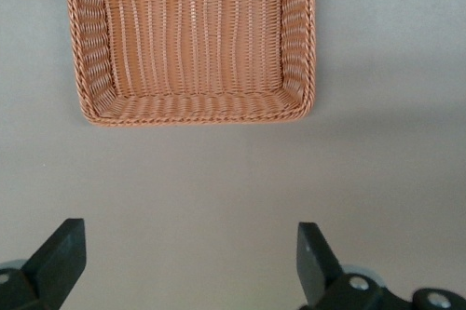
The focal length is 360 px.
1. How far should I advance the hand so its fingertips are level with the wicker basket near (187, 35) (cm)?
41.7
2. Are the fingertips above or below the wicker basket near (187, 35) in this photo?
below
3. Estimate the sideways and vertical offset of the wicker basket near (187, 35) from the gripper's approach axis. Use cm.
3.3 to the left / 13.6 up
